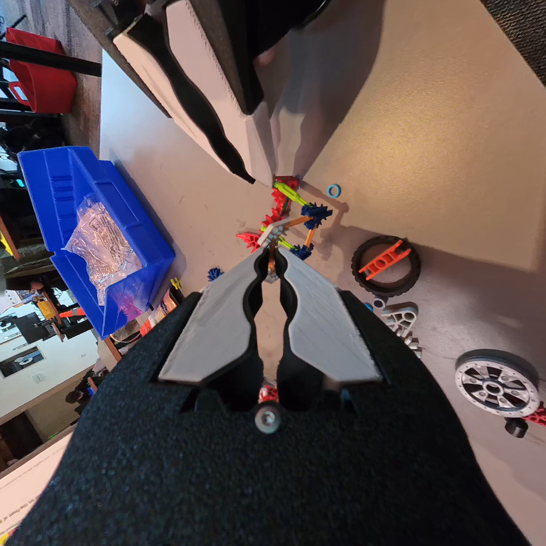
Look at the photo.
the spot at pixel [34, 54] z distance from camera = 86.3 centimetres
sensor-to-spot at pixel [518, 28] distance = 9.9 centimetres
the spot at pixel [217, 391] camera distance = 6.4 centimetres
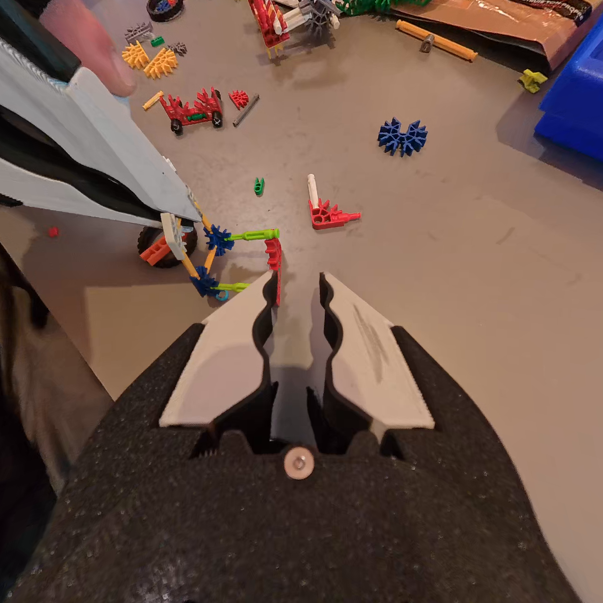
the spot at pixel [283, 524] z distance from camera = 4.3 centimetres
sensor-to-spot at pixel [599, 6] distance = 22.2 centimetres
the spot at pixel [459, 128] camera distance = 20.8 centimetres
